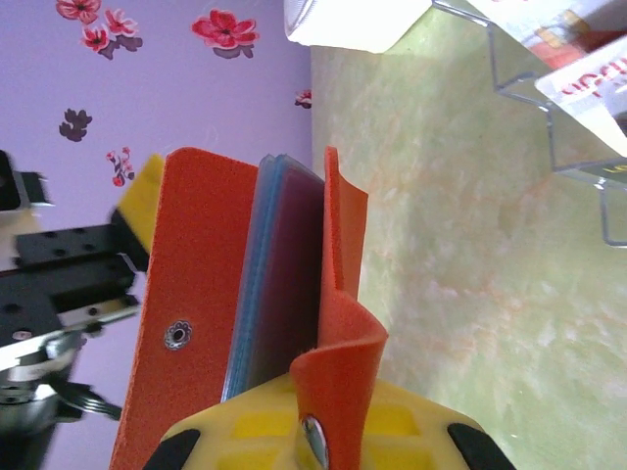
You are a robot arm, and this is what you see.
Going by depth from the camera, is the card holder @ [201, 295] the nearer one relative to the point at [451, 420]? No
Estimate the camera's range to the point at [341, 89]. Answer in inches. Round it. About 19 in
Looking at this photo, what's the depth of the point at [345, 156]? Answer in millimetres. About 487 mm
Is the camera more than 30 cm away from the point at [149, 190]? No
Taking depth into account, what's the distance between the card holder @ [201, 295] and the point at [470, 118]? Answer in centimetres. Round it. About 21 cm
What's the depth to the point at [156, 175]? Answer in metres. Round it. About 0.20 m
